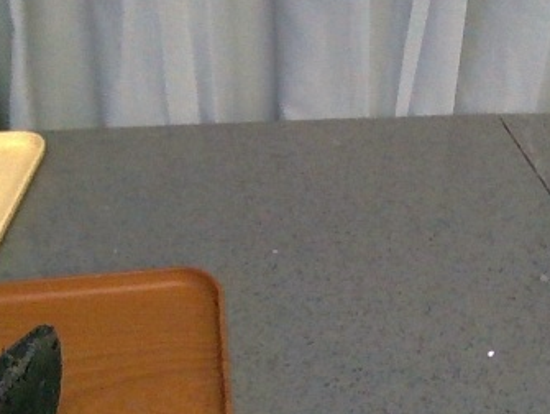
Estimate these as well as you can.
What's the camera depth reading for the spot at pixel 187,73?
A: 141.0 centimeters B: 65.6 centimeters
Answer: B
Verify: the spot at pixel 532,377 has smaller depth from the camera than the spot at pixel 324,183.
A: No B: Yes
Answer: B
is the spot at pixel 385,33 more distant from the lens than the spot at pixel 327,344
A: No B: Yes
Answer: B
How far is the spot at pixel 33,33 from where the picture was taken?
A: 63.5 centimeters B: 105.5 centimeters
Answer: A
